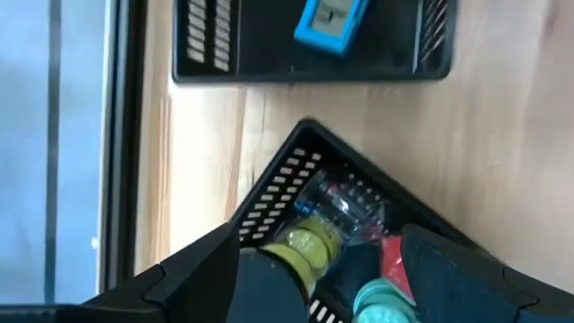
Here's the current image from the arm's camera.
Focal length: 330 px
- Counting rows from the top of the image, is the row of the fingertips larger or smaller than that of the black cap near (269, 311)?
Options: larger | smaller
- smaller
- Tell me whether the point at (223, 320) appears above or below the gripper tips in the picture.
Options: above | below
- below
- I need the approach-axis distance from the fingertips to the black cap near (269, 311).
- 2.1 centimeters.
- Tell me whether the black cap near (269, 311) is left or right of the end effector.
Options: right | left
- left
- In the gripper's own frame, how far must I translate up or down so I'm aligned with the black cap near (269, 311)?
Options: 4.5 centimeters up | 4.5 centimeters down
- 4.5 centimeters down
